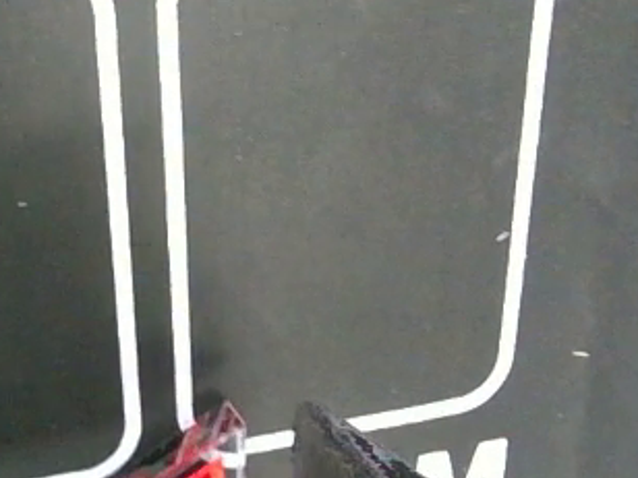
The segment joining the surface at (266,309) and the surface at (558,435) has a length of 3.1 inches.
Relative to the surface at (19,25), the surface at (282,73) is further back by 0.8 inches.
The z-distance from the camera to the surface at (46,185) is 5.6 inches.
